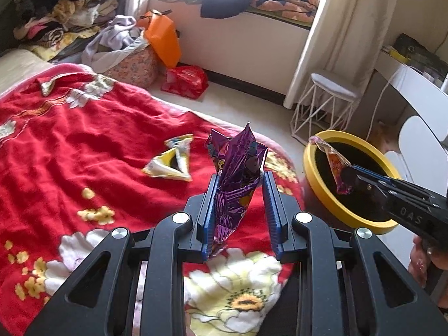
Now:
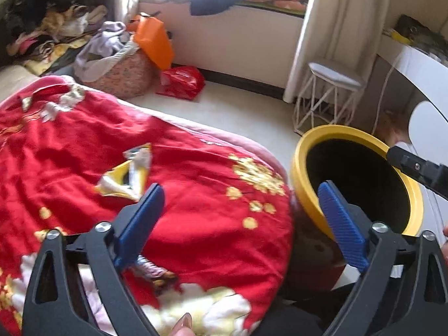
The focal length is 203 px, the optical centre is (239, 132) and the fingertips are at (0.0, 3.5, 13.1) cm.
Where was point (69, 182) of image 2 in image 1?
[112, 165]
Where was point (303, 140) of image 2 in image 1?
[311, 141]
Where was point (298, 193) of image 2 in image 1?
[311, 182]
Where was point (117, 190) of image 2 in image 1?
[168, 172]
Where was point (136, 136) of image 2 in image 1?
[176, 128]
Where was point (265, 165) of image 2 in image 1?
[282, 159]
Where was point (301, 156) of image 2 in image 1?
[311, 154]
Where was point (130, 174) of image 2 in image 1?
[177, 159]
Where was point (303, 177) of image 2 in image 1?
[315, 171]
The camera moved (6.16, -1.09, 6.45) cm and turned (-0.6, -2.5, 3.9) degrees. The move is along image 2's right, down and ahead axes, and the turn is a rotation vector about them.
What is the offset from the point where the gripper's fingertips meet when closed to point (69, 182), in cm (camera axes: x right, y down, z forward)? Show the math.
Same point in image 1: (112, 165)
Lens distortion: too large to triangulate
Estimated depth ≈ 20.1 cm
Right of the camera ≈ -23.6 cm
Down from the camera ≈ 7.0 cm
From the fingertips = (right, down, depth) − fingertips = (-23.6, 7.0, 20.1) − (0.0, 3.5, 13.1) = (-23.6, 3.5, 7.0) cm
Is that point where the fingertips would close? no
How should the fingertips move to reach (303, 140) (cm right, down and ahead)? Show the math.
Same point in image 1: (311, 141)
Lens distortion: too large to triangulate
Estimated depth ≈ 32.4 cm
Right of the camera ≈ 10.6 cm
Down from the camera ≈ 1.3 cm
From the fingertips = (right, down, depth) − fingertips = (10.6, 1.3, 32.4) − (0.0, 3.5, 13.1) = (10.6, -2.2, 19.3) cm
Is that point where the fingertips would close? no
